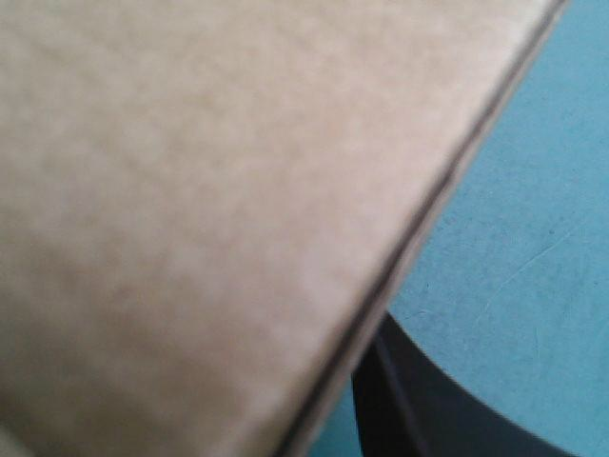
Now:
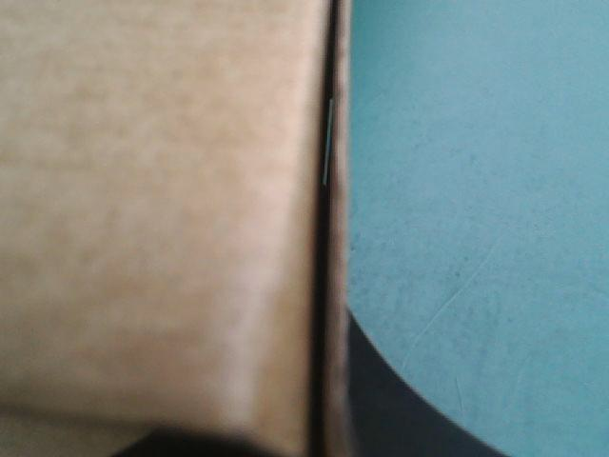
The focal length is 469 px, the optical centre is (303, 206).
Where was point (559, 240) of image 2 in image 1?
out of view
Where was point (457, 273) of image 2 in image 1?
[551, 231]
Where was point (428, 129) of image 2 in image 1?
[542, 87]
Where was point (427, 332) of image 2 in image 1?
[514, 280]
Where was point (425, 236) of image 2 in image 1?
[525, 191]
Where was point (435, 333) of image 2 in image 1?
[521, 283]
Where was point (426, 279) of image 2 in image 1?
[520, 231]
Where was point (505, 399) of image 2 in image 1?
[581, 354]
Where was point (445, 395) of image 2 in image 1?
[523, 340]
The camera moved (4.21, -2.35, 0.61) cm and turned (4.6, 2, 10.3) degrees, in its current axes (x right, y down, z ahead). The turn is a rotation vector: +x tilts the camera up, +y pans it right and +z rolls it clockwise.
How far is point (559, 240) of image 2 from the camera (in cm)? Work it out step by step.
Match in image 1: out of view, so can't triangulate
Estimated depth ≈ 24.4 cm
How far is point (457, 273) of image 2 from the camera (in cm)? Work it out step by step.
Match in image 1: (551, 231)
Lens distortion: small
With the camera's turn undone = (551, 231) rotated by (-4.6, -2, -10.3) degrees = (535, 225)
Shift in x = 535 - 457 = 78 px
Pixels from centre = 535 - 303 = 232 px
Depth = (focal length × move right - pixels from centre × move ahead) / shift = (469 × 4.21 - 232 × 0.61) / 78 = (1974.49 - 141.52) / 78 = 1832.97 / 78 = 23.5 cm
